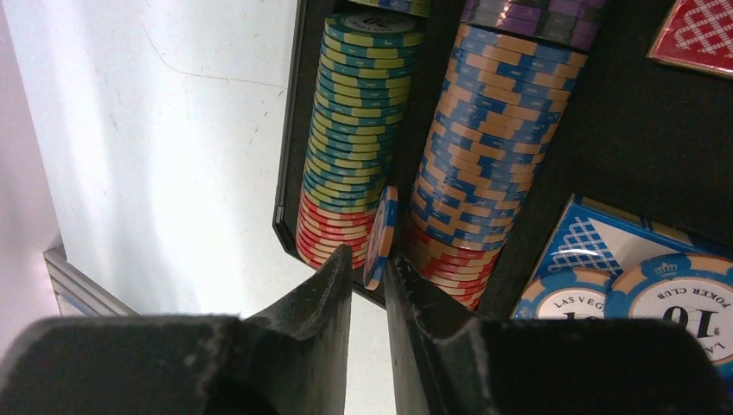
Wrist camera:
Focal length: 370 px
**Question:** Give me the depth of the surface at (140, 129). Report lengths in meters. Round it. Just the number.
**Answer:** 0.32

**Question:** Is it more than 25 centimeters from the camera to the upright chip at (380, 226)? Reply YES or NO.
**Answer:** NO

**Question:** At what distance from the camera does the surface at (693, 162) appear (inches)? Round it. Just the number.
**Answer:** 4

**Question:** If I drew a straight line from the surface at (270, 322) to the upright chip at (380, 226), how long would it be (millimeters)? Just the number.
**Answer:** 71

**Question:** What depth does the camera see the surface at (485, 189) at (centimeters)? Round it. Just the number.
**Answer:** 12

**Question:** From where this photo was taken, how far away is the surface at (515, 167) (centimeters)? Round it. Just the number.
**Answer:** 11

